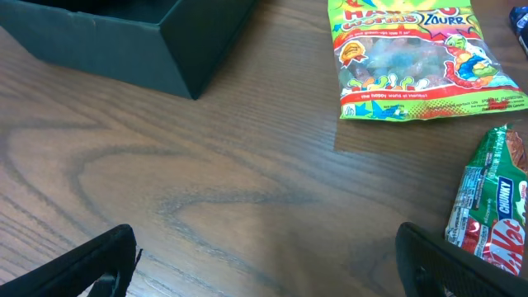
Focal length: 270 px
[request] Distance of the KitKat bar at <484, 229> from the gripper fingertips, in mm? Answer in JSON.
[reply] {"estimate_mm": 144}
